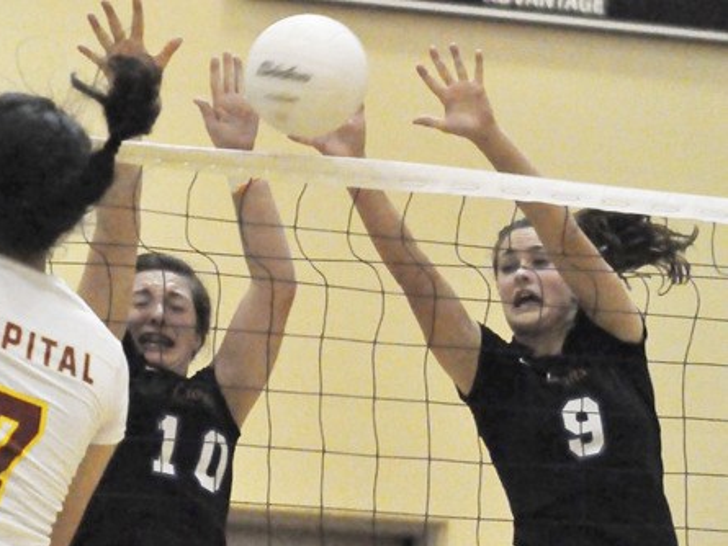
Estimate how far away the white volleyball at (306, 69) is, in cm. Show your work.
Edge pixels: (306, 14), (306, 139)
True size ≈ 25.6 cm
Size in pixels = 139 - 14 = 125 px
Focal length ≈ 3410 px
Distance from the camera = focal length × true size / size in pixels = 3410 × 25.6 / 125 = 698.4 cm
